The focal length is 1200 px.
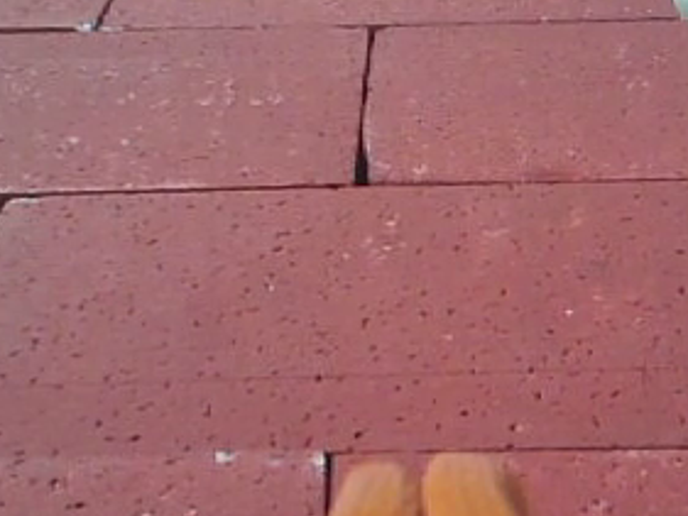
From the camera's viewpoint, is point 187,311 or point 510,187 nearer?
point 187,311

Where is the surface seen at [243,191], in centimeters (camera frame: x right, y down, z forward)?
(-3.2, -2.1, 39.3)

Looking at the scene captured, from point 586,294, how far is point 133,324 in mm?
128

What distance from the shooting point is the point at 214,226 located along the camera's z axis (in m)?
0.379

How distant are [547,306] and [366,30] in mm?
190

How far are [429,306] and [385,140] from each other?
0.306ft

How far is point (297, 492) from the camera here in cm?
28.7

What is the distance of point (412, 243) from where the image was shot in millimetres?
366

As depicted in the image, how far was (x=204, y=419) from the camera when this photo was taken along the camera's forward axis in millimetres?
310

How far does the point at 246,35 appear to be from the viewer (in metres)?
0.487

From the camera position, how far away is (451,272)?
13.86 inches

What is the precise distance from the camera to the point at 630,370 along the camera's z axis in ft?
1.028

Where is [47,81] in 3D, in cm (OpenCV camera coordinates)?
(-11.1, -6.7, 46.5)

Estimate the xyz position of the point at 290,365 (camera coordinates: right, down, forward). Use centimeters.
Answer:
(-1.4, 2.9, 32.5)

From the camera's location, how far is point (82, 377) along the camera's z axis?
1.068 feet

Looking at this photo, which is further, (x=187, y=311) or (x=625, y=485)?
(x=187, y=311)

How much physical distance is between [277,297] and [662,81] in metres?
0.179

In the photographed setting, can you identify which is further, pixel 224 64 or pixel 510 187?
pixel 224 64

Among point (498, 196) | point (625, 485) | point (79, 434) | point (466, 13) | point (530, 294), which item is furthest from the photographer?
point (466, 13)

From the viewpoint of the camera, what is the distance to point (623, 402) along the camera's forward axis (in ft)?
0.996

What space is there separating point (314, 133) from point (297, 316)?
0.333 ft

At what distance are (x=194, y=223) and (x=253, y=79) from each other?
3.75 inches

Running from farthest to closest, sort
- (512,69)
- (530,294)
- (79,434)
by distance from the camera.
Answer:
(512,69) → (530,294) → (79,434)
